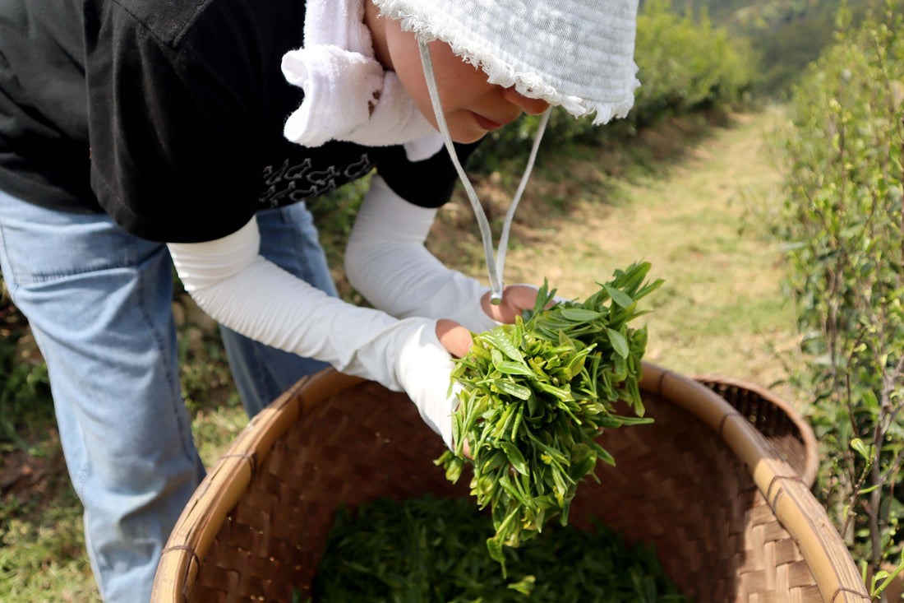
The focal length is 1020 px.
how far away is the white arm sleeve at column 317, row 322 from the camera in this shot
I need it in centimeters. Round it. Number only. 105
